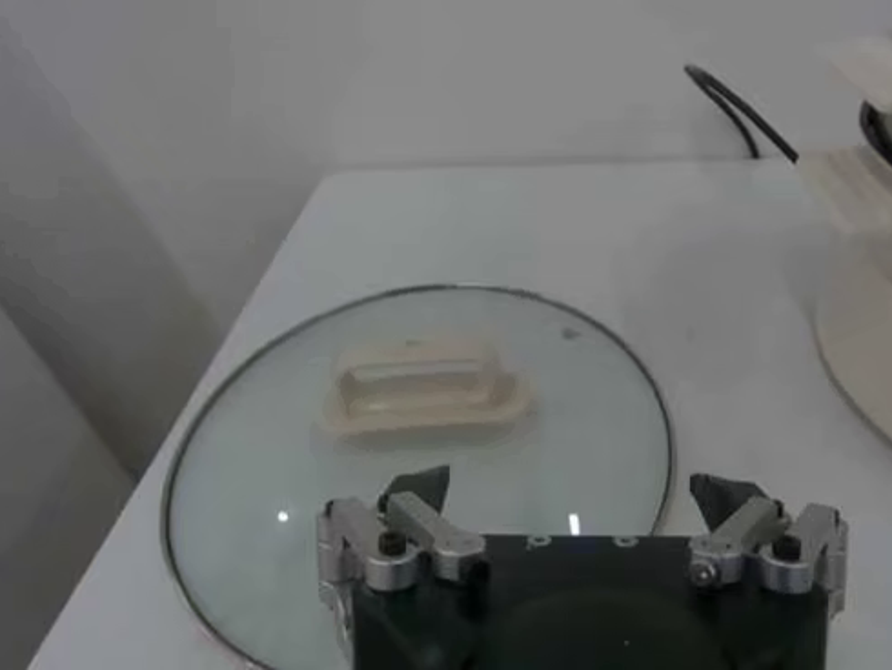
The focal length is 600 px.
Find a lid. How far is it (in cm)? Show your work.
Location: (563, 463)
Endpoints: (167, 562), (634, 358)
Apparent span = √((634 − 167)² + (562 − 358)²) = 510 px
True span ≈ 27.7 cm
Depth = focal length × true span ÷ apparent span = 600 × 27.7 ÷ 510 = 32.6 cm
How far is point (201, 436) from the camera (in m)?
0.351
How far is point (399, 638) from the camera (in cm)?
12.3
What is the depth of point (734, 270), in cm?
47.3
